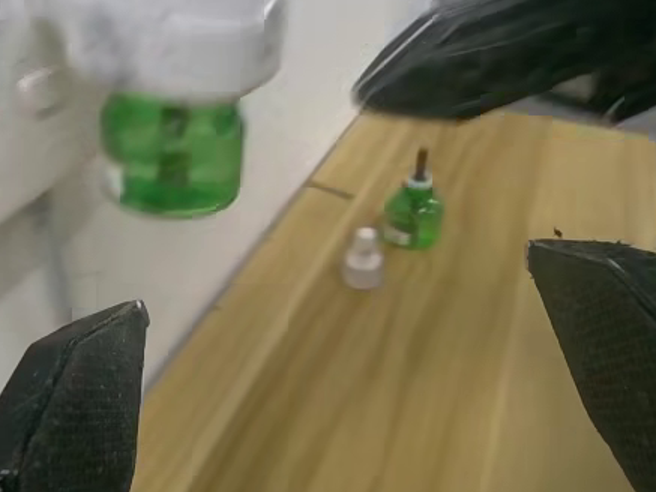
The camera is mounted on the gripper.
1. In the actual world, the spot at pixel x=397, y=74 is how far from the spot at pixel x=479, y=287? Use inches. Just the number.
11
2. Does the spot at pixel x=385, y=323 appear deeper in the image than the spot at pixel x=243, y=443?
yep
3. Is the distance from the camera to the spot at pixel x=652, y=15 greater than the distance to the spot at pixel x=388, y=465?
nope
4. How far from the spot at pixel x=388, y=465 is the spot at pixel x=652, y=15? Use inches. Just the number.
9
